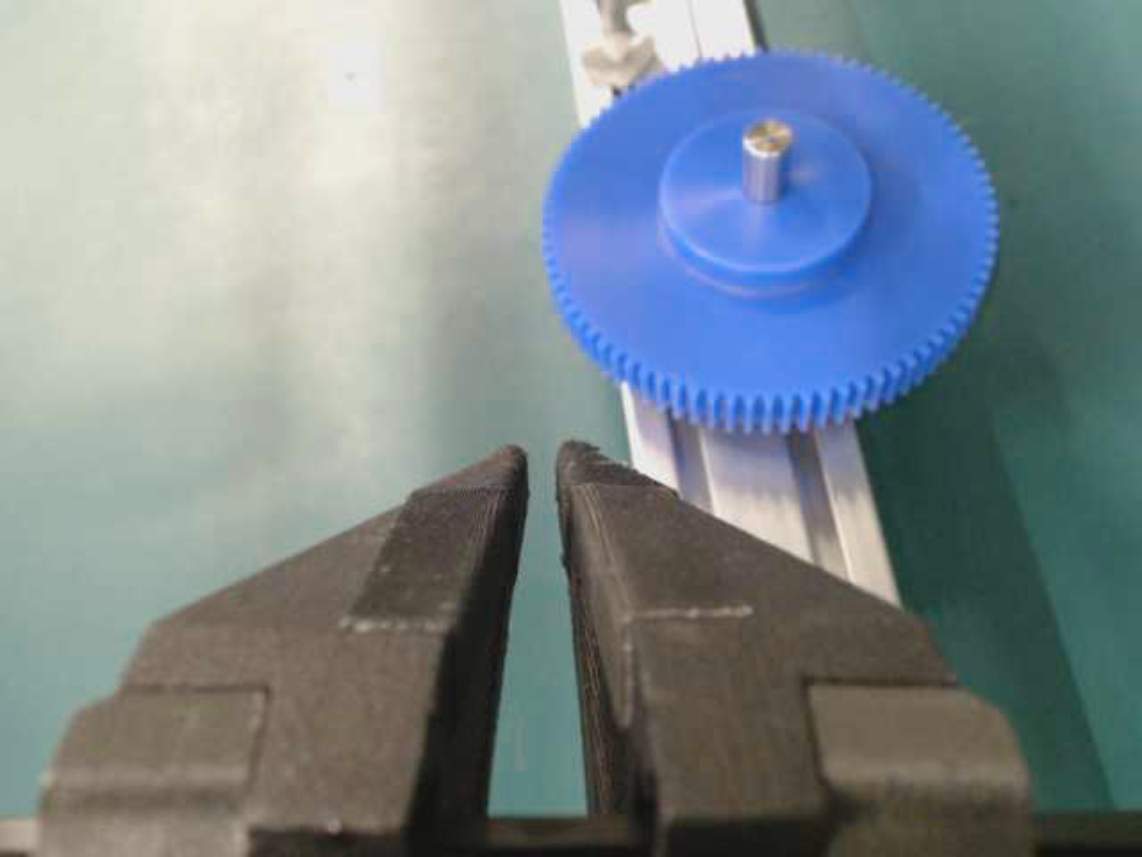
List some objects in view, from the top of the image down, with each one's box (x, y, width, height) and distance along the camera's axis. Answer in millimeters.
1. silver metal rail: [560, 0, 339, 603]; 299 mm
2. blue plastic gear: [542, 52, 455, 380]; 292 mm

